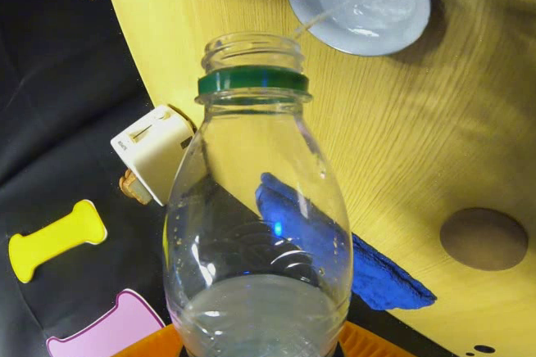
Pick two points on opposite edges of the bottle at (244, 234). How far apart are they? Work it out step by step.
Real size ≈ 6.2 cm
Edges: (164, 234), (350, 234)
Apparent size = 350 − 164 = 186 px
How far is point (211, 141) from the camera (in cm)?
7.7
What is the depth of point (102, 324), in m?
0.42
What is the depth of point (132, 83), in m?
0.60
